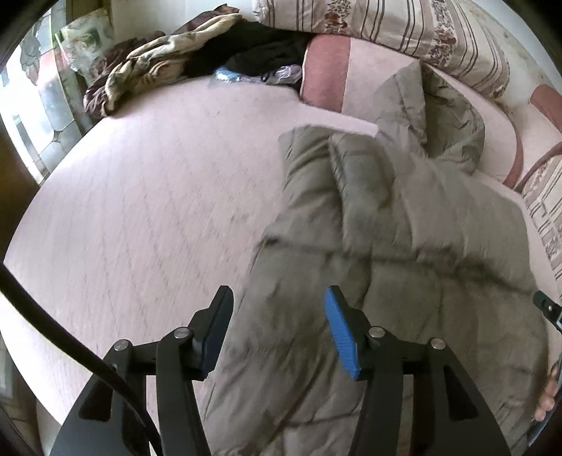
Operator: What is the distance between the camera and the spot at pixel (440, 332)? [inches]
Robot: 5.9 inches.
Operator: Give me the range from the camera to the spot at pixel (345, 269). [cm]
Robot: 17.6 centimetres.
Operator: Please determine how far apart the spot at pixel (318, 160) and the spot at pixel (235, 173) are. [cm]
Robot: 12.2 centimetres.
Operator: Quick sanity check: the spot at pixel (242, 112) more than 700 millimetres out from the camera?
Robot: No.
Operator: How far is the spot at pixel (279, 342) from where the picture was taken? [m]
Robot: 0.135 metres.
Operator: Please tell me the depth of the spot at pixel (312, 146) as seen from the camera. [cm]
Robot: 23.3 centimetres.
